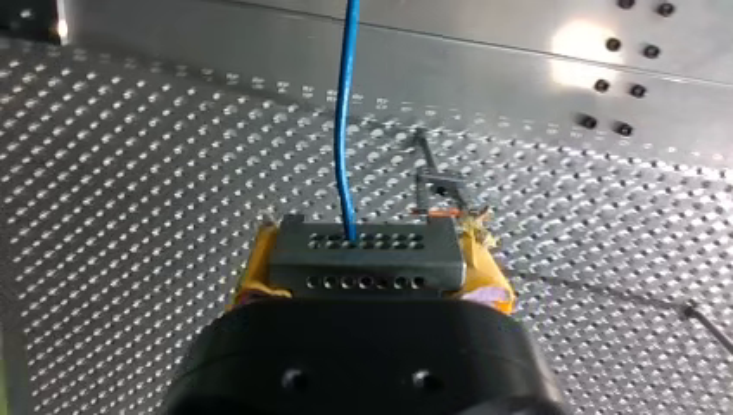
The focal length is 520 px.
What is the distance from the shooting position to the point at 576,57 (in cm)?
42.1

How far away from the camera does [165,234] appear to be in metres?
0.49

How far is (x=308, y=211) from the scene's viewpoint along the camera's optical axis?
48.1 centimetres

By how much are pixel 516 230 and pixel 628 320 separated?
159 mm

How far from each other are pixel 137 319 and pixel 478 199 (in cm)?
36.1

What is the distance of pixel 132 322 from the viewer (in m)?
0.53

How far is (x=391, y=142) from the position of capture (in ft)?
1.48

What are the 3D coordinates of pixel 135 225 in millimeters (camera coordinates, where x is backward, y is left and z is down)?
(-494, 220, 3)

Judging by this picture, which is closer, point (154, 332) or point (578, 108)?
point (578, 108)

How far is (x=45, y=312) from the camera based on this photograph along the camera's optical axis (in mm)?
534

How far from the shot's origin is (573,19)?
1.339ft

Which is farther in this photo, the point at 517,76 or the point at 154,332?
the point at 154,332

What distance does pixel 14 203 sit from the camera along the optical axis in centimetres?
48.7

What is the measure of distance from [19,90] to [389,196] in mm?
330

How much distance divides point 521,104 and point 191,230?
31.8 centimetres

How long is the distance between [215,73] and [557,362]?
0.44m

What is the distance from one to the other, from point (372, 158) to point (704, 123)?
0.913 feet

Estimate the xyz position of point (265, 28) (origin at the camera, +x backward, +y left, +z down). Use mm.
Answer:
(-419, 83, -155)

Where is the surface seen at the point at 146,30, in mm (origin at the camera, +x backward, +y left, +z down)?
(-422, 180, -155)

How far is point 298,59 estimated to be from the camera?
0.43 m
